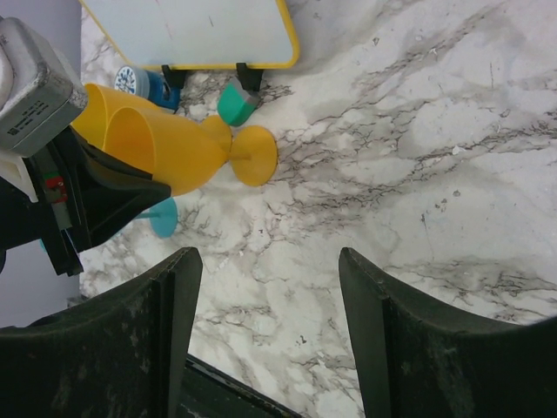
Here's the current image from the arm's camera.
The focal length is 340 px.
Prompt: How far to go forward till I'm level with the yellow cup at column 167, row 145?
Response: 142 mm

Prompt: Could you tell me how far to the left or right the yellow cup at column 167, row 145 is from the fingers?
Response: 87 mm left

